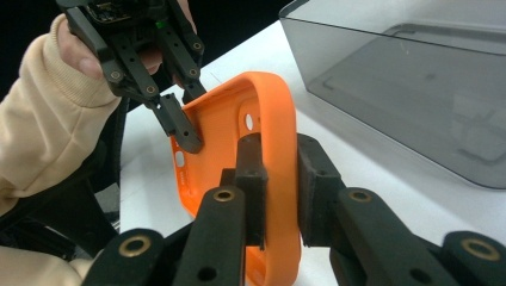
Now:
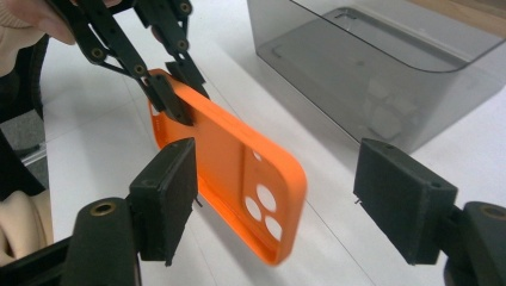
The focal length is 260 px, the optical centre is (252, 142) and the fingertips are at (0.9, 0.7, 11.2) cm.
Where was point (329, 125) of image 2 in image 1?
[406, 155]
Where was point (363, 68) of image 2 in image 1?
[435, 81]
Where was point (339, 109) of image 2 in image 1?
[415, 133]
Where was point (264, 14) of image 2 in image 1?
[307, 49]
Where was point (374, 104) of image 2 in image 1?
[466, 126]
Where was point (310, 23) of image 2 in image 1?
[363, 48]
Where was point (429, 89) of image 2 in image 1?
out of view
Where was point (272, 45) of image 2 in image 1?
[323, 79]
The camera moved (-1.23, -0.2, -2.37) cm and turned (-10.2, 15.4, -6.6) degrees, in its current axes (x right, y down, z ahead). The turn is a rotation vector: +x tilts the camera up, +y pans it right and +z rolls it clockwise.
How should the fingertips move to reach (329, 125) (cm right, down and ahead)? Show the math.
Same point in image 1: (406, 155)
Lens distortion: small
Without the rotation = (406, 155) rotated by (10.2, -15.4, 6.6) degrees = (323, 122)
Shift in x = 323 - 329 = -6 px, too small to triangulate
Depth ~ 25.5 cm
Right of the camera = (x - centre x) * depth / focal length = (329 - 252) * 25.5 / 260 = 7.6 cm
Down from the camera = (y - centre y) * depth / focal length = (125 - 142) * 25.5 / 260 = -1.7 cm
From the fingertips = (right, down, depth) - fingertips = (7.6, -1.7, 25.5) - (0.9, 0.7, 11.2) = (6.7, -2.4, 14.3) cm
Between the fingers? no
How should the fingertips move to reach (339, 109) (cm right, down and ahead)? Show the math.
Same point in image 1: (415, 133)
Lens distortion: small
Without the rotation = (415, 133) rotated by (10.2, -15.4, 6.6) degrees = (334, 103)
Shift in y = 103 - 109 = -6 px, too small to triangulate
Depth ~ 24.2 cm
Right of the camera = (x - centre x) * depth / focal length = (339 - 252) * 24.2 / 260 = 8.1 cm
Down from the camera = (y - centre y) * depth / focal length = (109 - 142) * 24.2 / 260 = -3.1 cm
From the fingertips = (right, down, depth) - fingertips = (8.1, -3.1, 24.2) - (0.9, 0.7, 11.2) = (7.2, -3.8, 13.0) cm
Between the fingers? no
